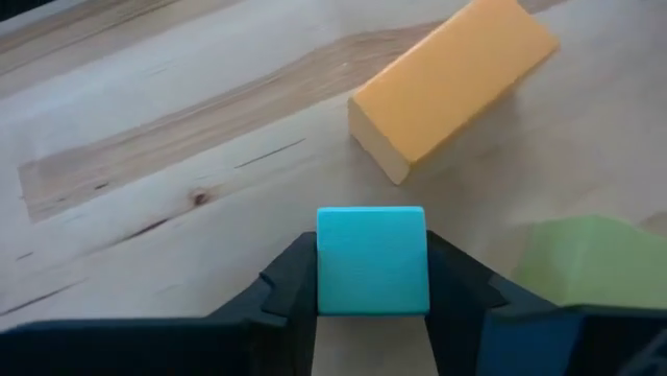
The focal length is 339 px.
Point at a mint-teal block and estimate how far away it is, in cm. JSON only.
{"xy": [372, 245], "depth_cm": 9.3}
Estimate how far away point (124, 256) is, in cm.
12.4
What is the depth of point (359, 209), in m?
0.10
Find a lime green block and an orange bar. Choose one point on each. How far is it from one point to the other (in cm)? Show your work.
Lime green block: pixel (589, 260), depth: about 9.0 cm
Orange bar: pixel (454, 84), depth: about 10.0 cm
Offset across the image: about 6.0 cm
Depth offset = 10.0 - 9.0 = 1.0 cm
Total distance = sqrt(offset across the image^2 + depth offset^2) = sqrt(6.0^2 + 1.0^2) = 6.1 cm
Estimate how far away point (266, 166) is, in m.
0.13
